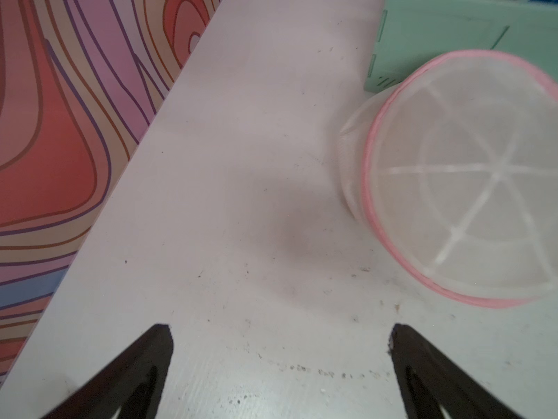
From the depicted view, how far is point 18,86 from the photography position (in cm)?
19.8

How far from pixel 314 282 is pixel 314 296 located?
0.01 m

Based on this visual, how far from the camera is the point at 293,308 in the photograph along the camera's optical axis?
0.20m

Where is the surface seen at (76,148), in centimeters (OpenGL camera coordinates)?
(-21.6, 6.1, -24.9)

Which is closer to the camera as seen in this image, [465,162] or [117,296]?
[465,162]

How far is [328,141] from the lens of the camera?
23.5 cm

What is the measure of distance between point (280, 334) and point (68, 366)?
0.19 m

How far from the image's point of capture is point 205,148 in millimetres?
254

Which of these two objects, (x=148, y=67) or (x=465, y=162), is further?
(x=148, y=67)

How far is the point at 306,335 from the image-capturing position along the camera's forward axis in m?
0.19

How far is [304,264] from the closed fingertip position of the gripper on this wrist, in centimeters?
11.2

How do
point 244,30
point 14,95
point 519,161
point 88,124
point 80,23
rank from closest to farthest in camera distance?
point 519,161
point 14,95
point 80,23
point 88,124
point 244,30

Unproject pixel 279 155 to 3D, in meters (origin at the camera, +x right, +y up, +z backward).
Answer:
(0.001, 0.052, -0.238)

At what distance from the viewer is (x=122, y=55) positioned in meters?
0.27

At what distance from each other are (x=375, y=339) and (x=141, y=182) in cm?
26.5

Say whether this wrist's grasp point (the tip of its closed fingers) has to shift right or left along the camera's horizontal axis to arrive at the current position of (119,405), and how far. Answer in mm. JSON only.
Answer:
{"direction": "left", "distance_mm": 47}

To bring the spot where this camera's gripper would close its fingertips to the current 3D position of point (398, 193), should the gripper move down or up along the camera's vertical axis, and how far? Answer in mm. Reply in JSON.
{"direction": "up", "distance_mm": 59}

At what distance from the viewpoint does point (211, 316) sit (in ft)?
0.67

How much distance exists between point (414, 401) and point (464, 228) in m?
0.10

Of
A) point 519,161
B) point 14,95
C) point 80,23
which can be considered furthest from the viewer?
point 80,23

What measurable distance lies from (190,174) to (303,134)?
12.6 cm

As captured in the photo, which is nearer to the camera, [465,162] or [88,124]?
[465,162]

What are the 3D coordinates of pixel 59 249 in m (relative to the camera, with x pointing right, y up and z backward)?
(-0.240, -0.040, -0.256)

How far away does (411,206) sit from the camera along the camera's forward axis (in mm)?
153

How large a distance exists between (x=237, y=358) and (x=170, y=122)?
241mm

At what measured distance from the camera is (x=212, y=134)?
0.26 metres

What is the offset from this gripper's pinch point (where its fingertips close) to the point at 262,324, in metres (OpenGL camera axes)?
(-0.014, -0.041, -0.102)
